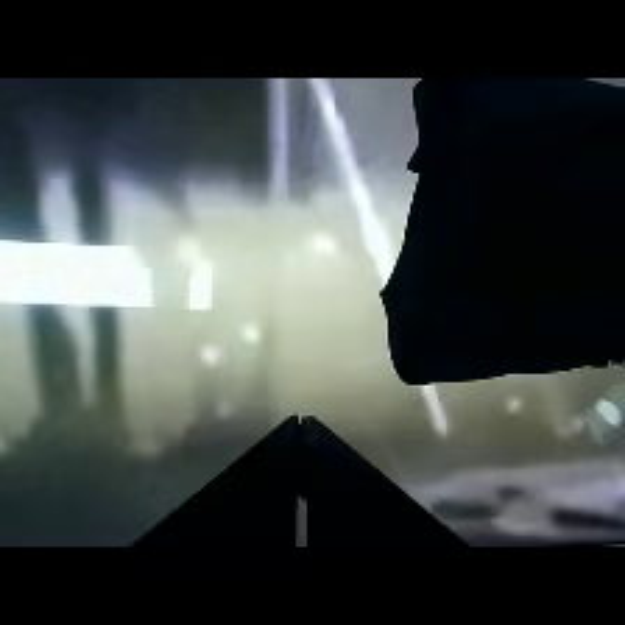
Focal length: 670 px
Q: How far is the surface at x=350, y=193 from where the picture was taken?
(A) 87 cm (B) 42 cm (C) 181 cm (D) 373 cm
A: (B)
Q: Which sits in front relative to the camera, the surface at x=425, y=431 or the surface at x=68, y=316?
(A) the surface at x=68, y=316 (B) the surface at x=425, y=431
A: (A)
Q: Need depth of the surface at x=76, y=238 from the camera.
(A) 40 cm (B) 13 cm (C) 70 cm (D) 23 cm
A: (A)
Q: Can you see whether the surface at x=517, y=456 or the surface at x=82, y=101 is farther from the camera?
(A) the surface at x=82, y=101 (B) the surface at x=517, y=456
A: (B)
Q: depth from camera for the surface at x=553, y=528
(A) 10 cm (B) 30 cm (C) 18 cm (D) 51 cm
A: (D)
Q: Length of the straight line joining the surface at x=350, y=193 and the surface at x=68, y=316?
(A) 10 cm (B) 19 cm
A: (B)
